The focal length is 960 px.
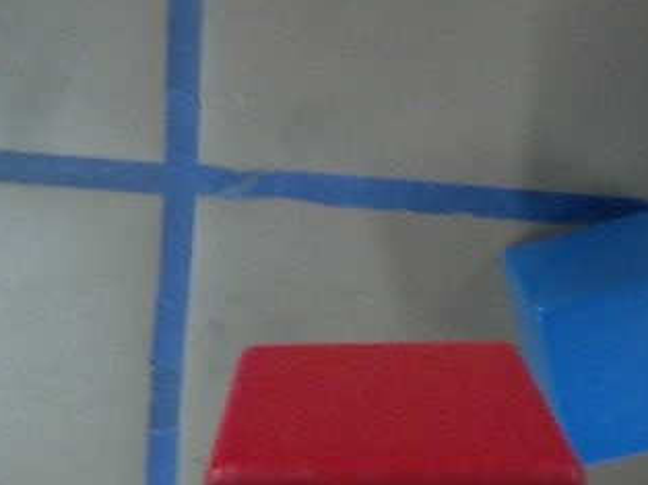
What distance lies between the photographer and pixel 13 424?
308 millimetres

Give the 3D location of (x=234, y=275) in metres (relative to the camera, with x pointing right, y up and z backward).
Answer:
(-0.027, -0.010, -0.294)

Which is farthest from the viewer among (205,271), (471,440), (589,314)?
(205,271)

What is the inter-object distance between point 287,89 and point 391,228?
0.052 m

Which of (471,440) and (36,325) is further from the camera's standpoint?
(36,325)

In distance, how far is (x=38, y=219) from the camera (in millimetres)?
288

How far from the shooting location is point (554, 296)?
9.78 inches

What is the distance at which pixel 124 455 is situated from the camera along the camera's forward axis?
1.023ft

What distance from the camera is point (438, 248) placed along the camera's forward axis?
0.292 m

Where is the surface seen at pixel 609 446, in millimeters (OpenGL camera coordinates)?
(74, -53, -253)

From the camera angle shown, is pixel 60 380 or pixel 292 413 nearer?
pixel 292 413

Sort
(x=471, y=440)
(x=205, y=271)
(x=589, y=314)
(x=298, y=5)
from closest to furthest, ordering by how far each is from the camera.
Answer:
(x=471, y=440) → (x=589, y=314) → (x=298, y=5) → (x=205, y=271)

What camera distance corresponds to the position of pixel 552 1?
270 mm

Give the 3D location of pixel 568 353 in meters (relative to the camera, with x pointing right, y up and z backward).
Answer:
(0.062, -0.028, -0.246)

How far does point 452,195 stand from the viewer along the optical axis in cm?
28.7

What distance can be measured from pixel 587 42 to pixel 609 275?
0.070 meters

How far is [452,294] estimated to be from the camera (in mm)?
296

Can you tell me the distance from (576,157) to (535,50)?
3.4 centimetres

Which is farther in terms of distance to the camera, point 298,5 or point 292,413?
point 298,5

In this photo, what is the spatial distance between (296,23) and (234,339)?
0.324 ft

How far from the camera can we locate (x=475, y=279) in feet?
0.966

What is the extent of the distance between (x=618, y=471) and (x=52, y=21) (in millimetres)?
224
